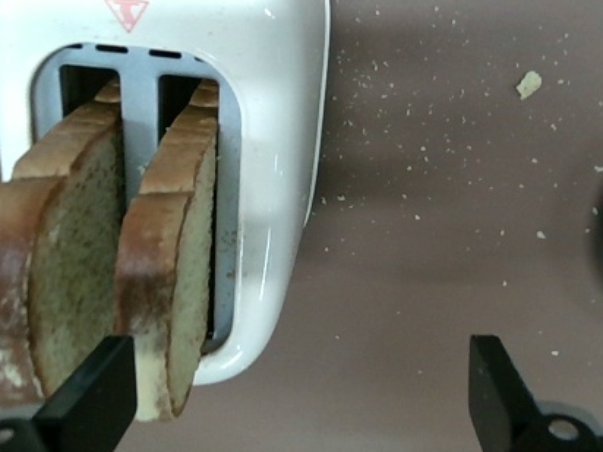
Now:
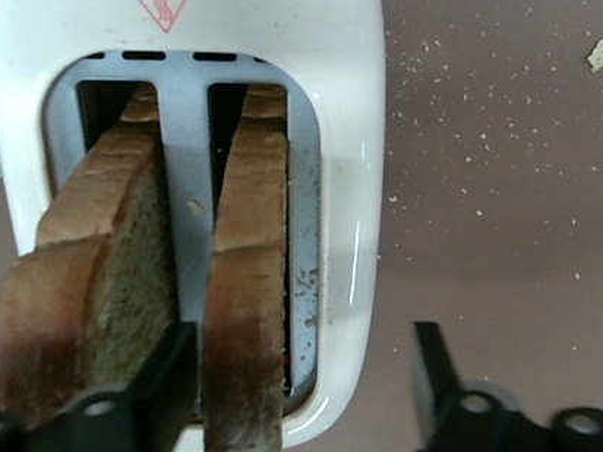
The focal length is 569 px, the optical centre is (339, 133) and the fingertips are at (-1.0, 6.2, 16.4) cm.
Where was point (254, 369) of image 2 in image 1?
[153, 274]
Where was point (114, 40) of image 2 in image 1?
[89, 35]
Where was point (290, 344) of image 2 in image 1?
[214, 293]
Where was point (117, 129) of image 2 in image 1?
[89, 105]
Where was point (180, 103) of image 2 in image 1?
[137, 87]
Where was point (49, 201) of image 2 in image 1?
[27, 151]
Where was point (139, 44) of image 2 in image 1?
[108, 40]
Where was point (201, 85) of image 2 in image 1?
[153, 75]
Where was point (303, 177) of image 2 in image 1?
[229, 155]
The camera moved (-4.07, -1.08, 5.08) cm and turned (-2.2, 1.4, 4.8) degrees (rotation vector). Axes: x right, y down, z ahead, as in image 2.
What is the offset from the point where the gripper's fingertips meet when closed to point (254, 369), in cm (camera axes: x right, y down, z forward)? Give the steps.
In image 1: (153, 274)
Lens distortion: small
Without the rotation = (153, 274) rotated by (2.2, -1.4, -4.8) degrees = (151, 268)
Shift in x = 151 - 254 = -103 px
Pixels from centre = 151 - 339 = -188 px
Depth = (focal length * move right - pixels from centre * move ahead) / shift = (569 * (-4.07) - (-188) * 5.08) / (-103) = (-2315.83 - (-955.04)) / (-103) = -1360.79 / (-103) = 13.2 cm
Right of the camera = (x - centre x) * depth / focal length = (254 - 339) * 13.2 / 569 = -2.0 cm
Down from the camera = (y - centre y) * depth / focal length = (369 - 133) * 13.2 / 569 = 5.5 cm
Offset = (right, down, depth) - fingertips = (-2.0, 5.5, 13.2) - (-1.0, 6.2, 16.4) = (-1.0, -0.7, -3.2) cm
Between the fingers? maybe
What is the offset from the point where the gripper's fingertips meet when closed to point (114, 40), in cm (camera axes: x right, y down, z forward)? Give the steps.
In image 1: (89, 35)
Lens distortion: small
Without the rotation = (89, 35) rotated by (2.2, -1.4, -4.8) degrees = (62, 33)
Shift in x = 62 - 114 = -52 px
Pixels from centre = 62 - 339 = -277 px
Depth = (focal length * move right - pixels from centre * move ahead) / shift = (569 * (-4.07) - (-277) * 5.08) / (-52) = (-2315.83 - (-1407.16)) / (-52) = -908.67 / (-52) = 17.5 cm
Right of the camera = (x - centre x) * depth / focal length = (114 - 339) * 17.5 / 569 = -6.9 cm
Down from the camera = (y - centre y) * depth / focal length = (40 - 133) * 17.5 / 569 = -2.9 cm
Offset = (right, down, depth) - fingertips = (-6.9, -2.9, 17.5) - (-1.0, 6.2, 16.4) = (-5.9, -9.1, 1.1) cm
Between the fingers? no
